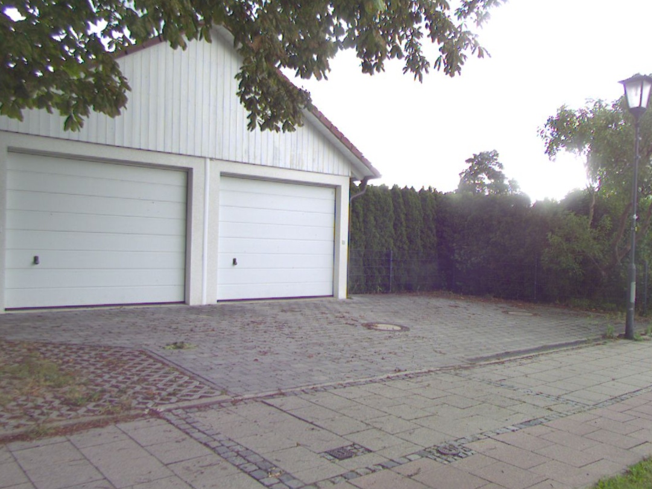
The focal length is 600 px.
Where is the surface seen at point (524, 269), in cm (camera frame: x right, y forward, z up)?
(495, 1484, -61)

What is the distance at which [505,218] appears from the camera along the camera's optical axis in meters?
15.2

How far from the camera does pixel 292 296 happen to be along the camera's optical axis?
39.0 feet

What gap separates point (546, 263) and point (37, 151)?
1037 centimetres

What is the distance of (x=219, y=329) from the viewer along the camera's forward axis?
26.8ft

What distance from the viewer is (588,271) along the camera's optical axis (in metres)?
14.2

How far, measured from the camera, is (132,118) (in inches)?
379

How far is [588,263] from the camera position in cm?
1429

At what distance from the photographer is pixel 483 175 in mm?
52746

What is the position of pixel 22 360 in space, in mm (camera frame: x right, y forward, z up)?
(-2974, 5887, -1091)

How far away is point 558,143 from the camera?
13.8m

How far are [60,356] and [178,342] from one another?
1347mm

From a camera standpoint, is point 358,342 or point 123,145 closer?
point 358,342

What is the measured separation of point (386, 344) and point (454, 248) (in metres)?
9.15

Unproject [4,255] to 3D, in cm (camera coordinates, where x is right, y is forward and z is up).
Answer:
(-455, 856, -15)

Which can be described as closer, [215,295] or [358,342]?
[358,342]

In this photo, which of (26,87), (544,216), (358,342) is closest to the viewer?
(26,87)

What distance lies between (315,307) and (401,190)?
6.16 meters

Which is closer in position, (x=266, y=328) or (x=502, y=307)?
(x=266, y=328)

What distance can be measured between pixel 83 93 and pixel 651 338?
9.05 metres

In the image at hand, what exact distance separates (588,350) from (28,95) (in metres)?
7.58

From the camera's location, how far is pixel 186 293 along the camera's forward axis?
34.1 feet

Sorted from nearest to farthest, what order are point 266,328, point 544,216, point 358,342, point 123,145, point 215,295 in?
point 358,342
point 266,328
point 123,145
point 215,295
point 544,216
